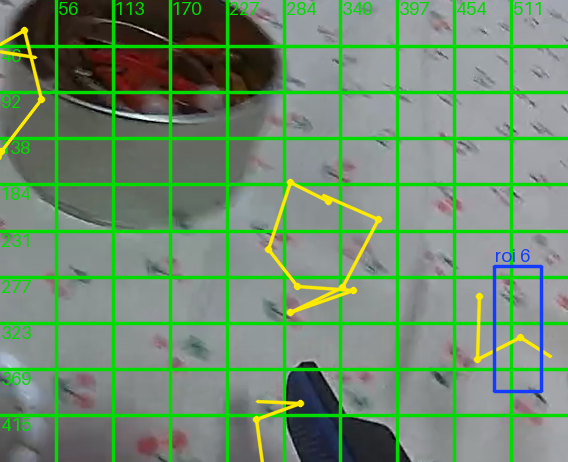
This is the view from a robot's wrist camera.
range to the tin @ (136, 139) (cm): 15.4
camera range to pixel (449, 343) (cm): 17.0
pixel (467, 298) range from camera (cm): 18.1
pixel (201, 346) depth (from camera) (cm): 15.8
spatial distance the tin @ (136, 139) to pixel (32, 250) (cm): 5.1
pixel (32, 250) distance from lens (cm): 16.2
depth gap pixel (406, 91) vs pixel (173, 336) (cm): 10.3
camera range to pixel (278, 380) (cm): 15.7
